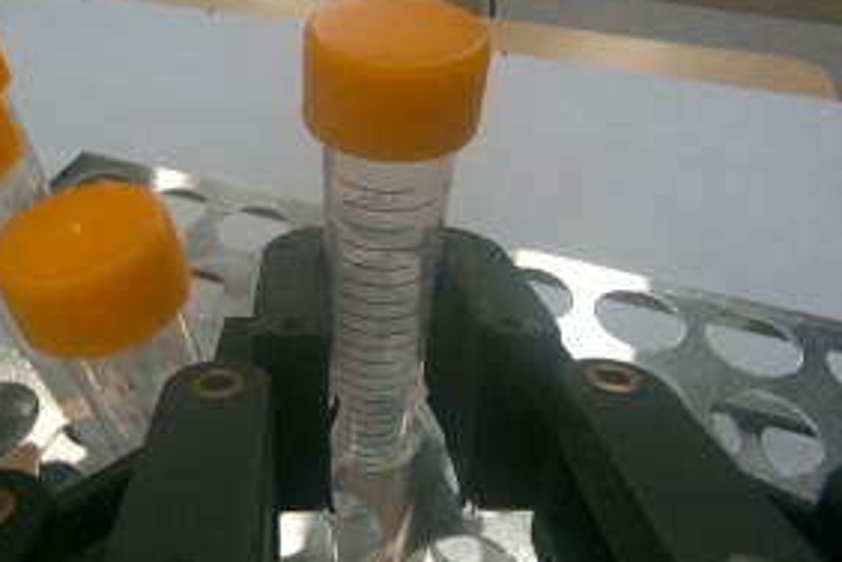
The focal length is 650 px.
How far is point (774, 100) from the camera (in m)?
0.356
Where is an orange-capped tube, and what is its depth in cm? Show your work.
Position in the image: (91, 270)
Edge pixels: (36, 350), (190, 272)
Size in the image = sqrt((190 - 36)**2 + (350 - 272)**2) = 173 px
Real size ~ 2.0 cm
Distance from the camera = focal length * real size / size in the image = 650 * 2.0 / 173 = 7.5 cm
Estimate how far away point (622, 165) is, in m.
0.313
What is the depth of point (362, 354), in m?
0.093
